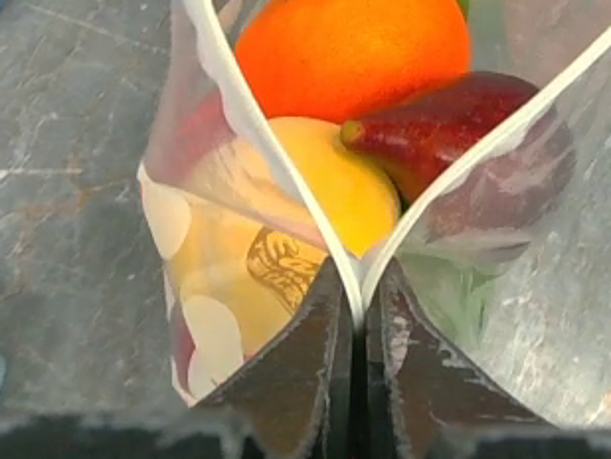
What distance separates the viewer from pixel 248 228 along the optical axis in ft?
0.546

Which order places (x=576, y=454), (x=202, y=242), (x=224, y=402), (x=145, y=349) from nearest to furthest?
(x=576, y=454) < (x=224, y=402) < (x=202, y=242) < (x=145, y=349)

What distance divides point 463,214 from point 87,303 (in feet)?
0.848

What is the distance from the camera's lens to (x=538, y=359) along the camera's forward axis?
36.7 cm

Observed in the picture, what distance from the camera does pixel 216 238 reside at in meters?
0.175

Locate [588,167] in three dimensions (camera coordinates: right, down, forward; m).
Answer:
(0.146, -0.032, 0.386)

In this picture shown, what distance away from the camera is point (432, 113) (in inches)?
7.30

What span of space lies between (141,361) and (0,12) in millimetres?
187

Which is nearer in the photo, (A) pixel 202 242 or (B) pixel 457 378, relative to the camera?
(B) pixel 457 378

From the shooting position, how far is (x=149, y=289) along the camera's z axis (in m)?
0.368

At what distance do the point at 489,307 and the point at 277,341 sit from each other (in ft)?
0.940

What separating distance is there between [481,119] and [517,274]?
20.6cm

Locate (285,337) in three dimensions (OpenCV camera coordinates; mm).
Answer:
(-2, 14, 101)

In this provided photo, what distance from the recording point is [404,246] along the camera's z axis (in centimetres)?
13.0

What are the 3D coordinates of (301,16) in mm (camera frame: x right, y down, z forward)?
(-1, -59, 212)

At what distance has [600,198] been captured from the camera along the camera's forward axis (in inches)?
15.09

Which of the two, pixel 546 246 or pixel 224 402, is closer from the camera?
pixel 224 402

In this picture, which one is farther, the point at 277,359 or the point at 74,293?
the point at 74,293

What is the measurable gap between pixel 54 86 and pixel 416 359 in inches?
13.18

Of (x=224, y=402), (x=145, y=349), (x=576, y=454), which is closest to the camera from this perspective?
(x=576, y=454)

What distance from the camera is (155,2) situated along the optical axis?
39.6cm

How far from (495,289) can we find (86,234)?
0.196 meters

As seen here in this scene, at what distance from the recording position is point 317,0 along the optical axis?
8.34 inches
